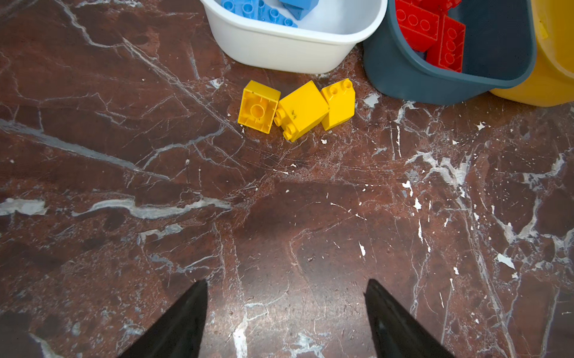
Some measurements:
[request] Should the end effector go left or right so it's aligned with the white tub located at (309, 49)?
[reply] right
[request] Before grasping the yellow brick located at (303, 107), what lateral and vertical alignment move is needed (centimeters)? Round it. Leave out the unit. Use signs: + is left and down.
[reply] -2, -6
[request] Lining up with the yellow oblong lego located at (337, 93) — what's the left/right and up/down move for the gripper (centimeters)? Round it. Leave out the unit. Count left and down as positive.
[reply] -5, -7
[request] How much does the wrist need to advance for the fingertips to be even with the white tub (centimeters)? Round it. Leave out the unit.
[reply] 13
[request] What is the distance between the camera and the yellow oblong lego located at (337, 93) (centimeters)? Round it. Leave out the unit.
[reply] 19
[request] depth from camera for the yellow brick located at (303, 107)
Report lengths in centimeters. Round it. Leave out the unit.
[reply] 18
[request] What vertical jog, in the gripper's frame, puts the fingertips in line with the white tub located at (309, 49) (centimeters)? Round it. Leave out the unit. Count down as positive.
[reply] -10
